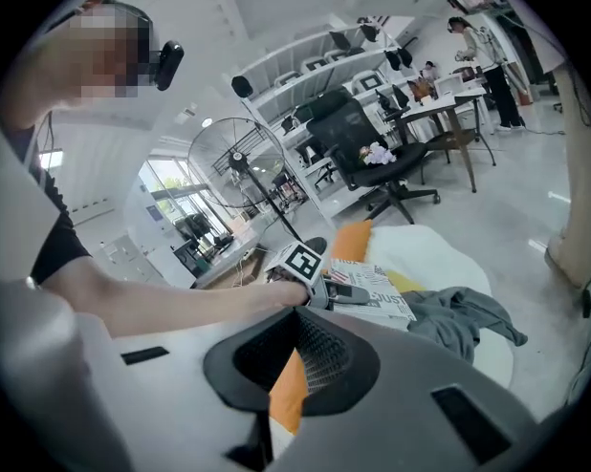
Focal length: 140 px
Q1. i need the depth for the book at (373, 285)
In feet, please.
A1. 1.0 ft

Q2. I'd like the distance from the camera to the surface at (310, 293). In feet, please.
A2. 0.7 ft

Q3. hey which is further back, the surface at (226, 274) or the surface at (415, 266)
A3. The surface at (226, 274)

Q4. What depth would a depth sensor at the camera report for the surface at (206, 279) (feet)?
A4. 7.6 ft

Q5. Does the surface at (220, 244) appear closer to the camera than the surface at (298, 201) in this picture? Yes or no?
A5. No

